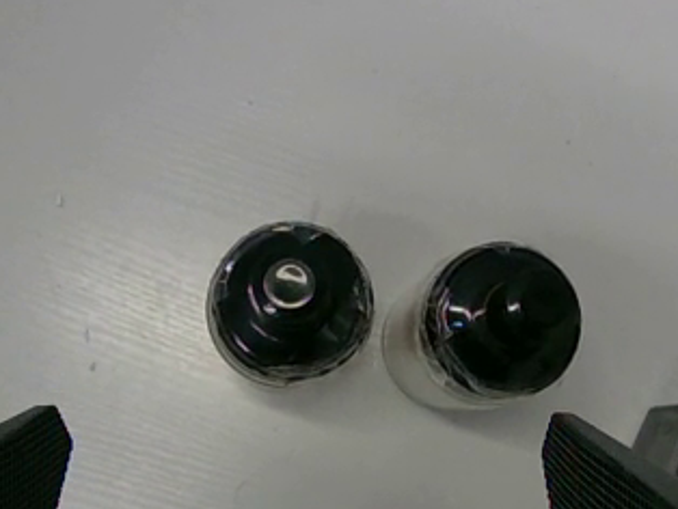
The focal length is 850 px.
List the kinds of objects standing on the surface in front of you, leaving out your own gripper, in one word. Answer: Containers
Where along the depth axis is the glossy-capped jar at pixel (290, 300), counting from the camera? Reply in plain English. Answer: It's roughly 278 mm from the lens.
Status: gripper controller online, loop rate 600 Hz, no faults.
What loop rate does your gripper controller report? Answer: The gripper controller reports a loop rate of 600 Hz.
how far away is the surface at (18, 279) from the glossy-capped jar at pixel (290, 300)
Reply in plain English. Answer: Close to 176 mm.
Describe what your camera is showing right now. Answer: Two round containers with shiny black tops stand side by side on a pale surface, with dark gripper fingers at the lower edges of the view.
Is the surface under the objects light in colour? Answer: Yes, it's pale.
